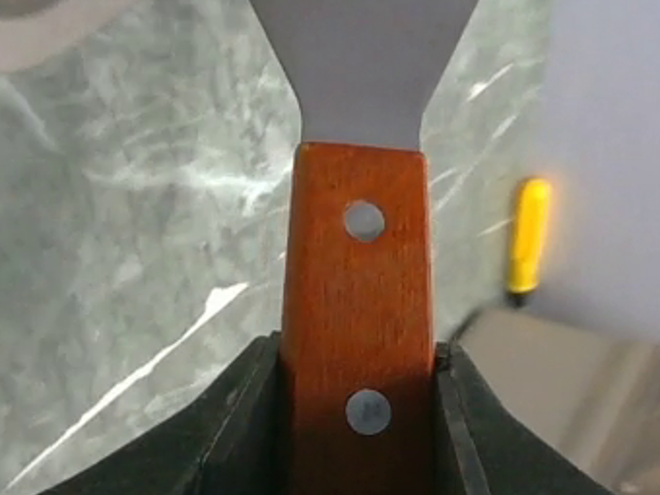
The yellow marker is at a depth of 53.2cm.
